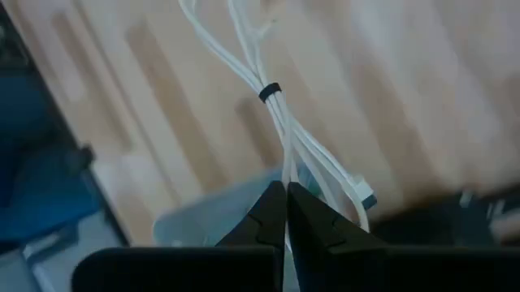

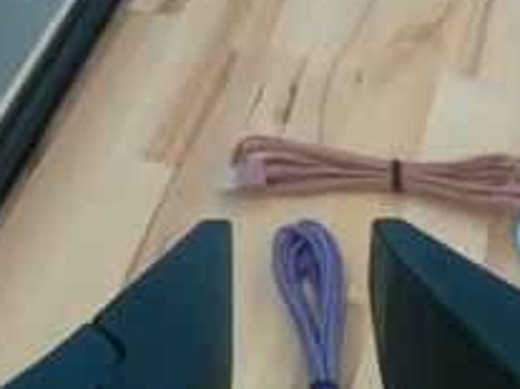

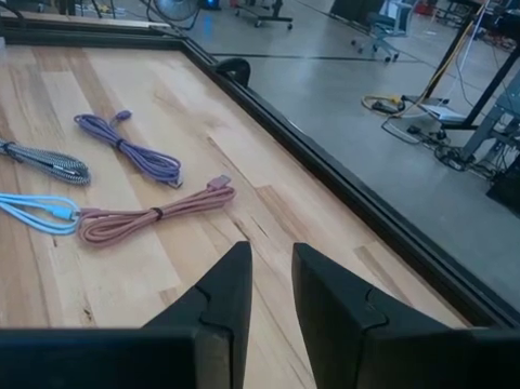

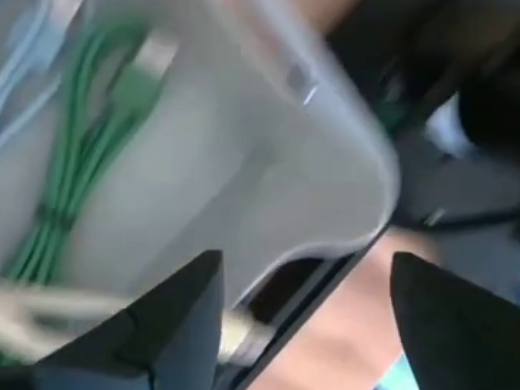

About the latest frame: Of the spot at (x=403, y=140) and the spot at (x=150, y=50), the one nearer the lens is the spot at (x=150, y=50).
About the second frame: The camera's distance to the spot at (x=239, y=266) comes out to 42.5 cm.
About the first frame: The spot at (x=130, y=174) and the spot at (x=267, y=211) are 35.0 cm apart.
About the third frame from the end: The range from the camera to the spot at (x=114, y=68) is 52.3 cm.
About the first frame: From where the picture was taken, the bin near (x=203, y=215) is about 35.0 cm away.
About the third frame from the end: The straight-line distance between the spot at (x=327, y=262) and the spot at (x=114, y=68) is 21.0 cm.
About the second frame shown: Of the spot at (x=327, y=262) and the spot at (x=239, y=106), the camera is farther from the spot at (x=239, y=106).
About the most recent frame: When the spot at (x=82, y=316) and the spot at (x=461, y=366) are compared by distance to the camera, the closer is the spot at (x=461, y=366).
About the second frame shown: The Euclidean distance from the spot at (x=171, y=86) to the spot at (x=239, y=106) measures 4.9 cm.
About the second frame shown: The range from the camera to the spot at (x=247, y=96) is 48.8 cm.
